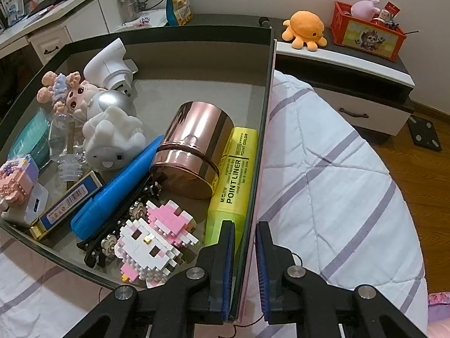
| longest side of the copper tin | 6.5 cm. |
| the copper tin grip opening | 3.9 cm. |
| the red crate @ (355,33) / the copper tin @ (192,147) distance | 102.3 cm. |
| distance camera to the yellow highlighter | 14.6 cm. |
